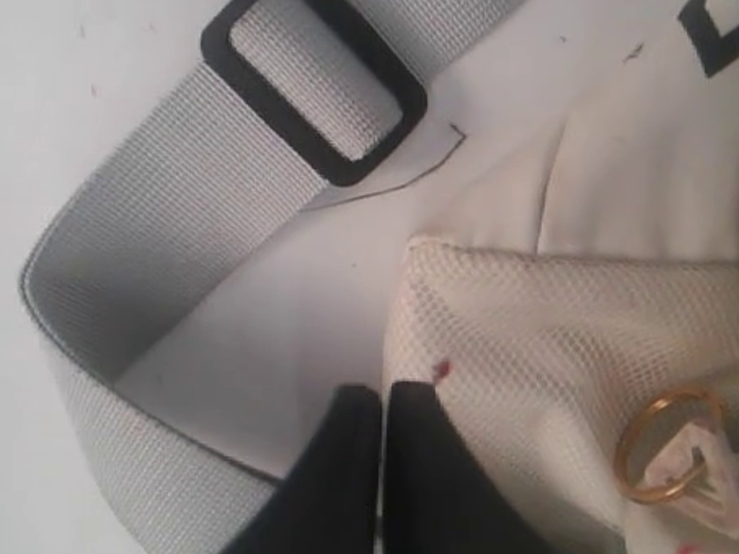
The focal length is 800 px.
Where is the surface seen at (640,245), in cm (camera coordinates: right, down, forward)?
(5.8, -0.7, 17.3)

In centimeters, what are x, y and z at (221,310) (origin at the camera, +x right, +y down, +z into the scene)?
(-3.5, 0.8, 18.9)

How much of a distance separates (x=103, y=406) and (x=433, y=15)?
0.107 meters

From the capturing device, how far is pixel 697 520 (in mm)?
168

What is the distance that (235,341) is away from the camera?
19.2cm

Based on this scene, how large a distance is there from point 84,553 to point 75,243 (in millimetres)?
83

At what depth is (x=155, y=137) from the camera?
0.172 meters

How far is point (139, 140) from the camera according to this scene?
0.172 m

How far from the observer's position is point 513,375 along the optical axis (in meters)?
0.179

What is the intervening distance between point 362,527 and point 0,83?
0.448ft

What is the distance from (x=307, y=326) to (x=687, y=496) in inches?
3.51

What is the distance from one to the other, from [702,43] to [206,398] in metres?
0.137

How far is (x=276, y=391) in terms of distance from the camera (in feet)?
0.645

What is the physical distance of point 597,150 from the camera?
16.6cm

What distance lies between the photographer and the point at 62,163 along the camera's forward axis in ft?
0.584

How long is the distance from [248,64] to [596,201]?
0.078 meters

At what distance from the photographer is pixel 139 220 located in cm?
17.6

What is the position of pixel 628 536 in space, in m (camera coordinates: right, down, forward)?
(0.056, 0.056, 0.179)
